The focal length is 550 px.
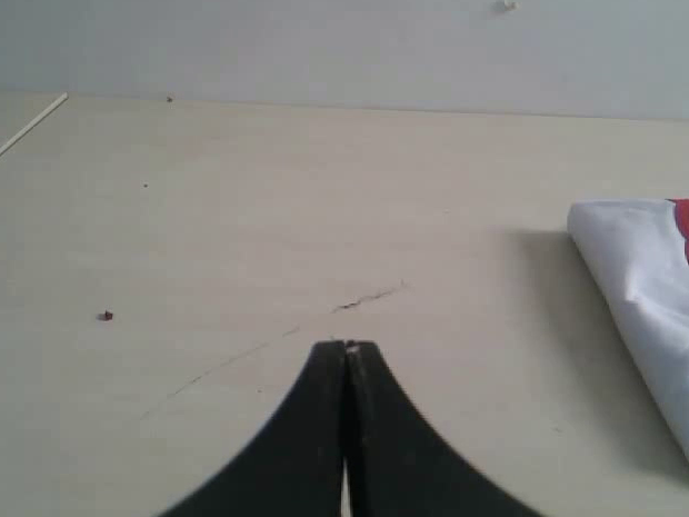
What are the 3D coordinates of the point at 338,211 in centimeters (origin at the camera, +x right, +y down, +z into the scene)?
(-0.5, -4.1, 48.3)

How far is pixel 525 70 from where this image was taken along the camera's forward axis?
62.9cm

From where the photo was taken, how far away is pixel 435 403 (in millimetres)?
324

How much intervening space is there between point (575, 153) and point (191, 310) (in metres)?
0.43

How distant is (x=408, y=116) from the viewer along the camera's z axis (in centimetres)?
65.3

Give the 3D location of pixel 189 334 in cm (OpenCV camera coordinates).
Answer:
(-10.2, 4.9, 36.2)

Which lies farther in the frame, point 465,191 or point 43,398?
point 465,191

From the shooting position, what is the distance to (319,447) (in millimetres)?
77

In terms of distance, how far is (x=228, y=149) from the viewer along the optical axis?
57.0 centimetres

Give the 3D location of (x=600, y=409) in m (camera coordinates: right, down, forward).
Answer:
(0.149, 0.087, 0.325)

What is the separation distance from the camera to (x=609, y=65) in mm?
621

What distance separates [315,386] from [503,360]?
0.28 m

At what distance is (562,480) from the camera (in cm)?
28.9

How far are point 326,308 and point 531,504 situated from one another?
17.2cm

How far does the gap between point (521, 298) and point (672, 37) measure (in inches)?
16.05

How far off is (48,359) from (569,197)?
1.457 feet

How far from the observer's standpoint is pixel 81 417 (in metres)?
0.31

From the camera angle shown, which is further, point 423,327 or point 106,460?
point 423,327

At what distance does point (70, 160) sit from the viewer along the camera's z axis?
54.1 cm

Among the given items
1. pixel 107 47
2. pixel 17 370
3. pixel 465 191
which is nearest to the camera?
pixel 17 370

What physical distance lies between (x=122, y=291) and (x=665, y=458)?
352 mm

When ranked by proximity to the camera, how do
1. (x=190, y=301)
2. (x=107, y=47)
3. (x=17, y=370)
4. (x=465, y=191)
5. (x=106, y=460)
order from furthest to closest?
(x=107, y=47), (x=465, y=191), (x=190, y=301), (x=17, y=370), (x=106, y=460)

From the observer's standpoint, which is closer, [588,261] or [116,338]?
[116,338]
